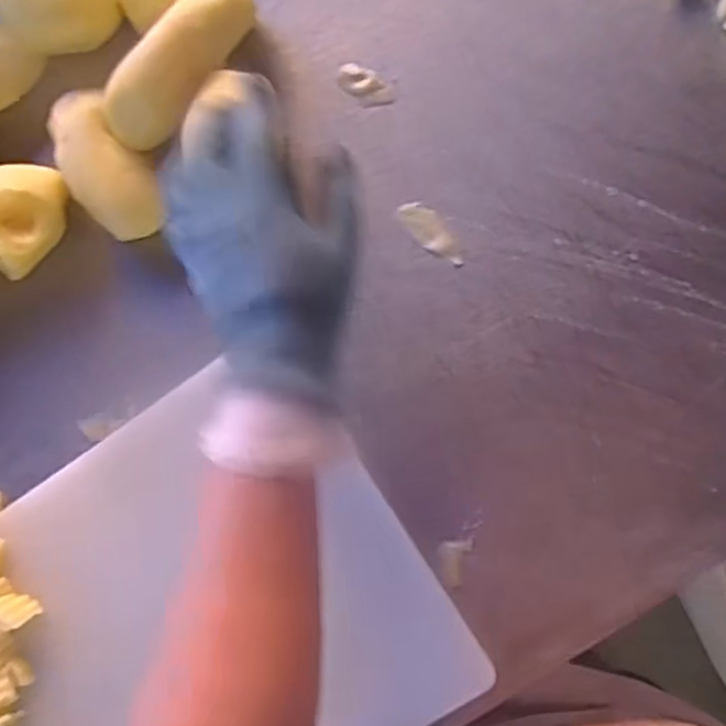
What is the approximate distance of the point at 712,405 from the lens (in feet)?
1.359

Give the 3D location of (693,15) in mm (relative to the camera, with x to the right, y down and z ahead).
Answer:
(195, -202, 447)

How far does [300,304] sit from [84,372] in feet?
0.740

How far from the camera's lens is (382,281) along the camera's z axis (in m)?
0.447

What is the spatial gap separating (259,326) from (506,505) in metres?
0.197

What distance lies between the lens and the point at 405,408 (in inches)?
17.24

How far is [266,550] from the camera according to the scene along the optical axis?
314mm

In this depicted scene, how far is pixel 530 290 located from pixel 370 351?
0.334 ft

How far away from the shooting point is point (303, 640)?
1.040 ft

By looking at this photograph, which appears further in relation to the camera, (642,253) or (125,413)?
(125,413)

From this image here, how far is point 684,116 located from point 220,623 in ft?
1.239

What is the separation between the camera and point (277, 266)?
1.066 ft

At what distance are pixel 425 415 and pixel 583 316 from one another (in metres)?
0.109

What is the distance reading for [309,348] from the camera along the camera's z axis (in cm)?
32.9

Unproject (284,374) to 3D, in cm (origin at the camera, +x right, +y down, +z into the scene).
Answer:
(-3.5, 0.7, 32.4)

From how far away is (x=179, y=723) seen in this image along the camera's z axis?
0.283 m

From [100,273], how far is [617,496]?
1.159 ft

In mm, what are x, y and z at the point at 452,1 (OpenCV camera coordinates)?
(56, -220, 470)

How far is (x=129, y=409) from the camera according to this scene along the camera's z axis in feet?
1.552
